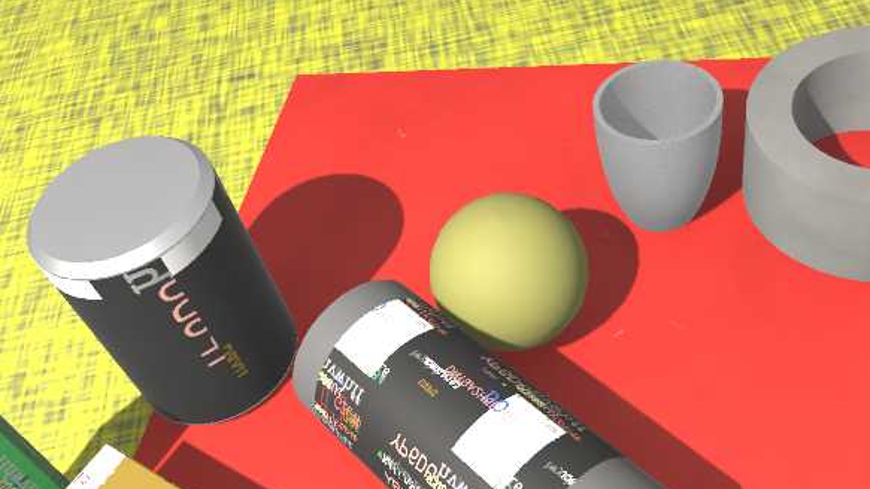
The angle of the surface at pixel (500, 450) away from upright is 84°.
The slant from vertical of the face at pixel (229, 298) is 0°.
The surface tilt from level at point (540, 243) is 36°.
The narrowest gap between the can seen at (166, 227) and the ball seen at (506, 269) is 69 mm.
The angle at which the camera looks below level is 47°.
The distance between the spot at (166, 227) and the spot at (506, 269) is 127 mm.
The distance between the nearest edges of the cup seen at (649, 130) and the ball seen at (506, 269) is 32 mm.
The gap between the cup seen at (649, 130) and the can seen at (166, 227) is 154 mm.
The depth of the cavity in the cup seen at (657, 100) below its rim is 61 mm.
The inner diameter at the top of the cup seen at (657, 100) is 49 mm.
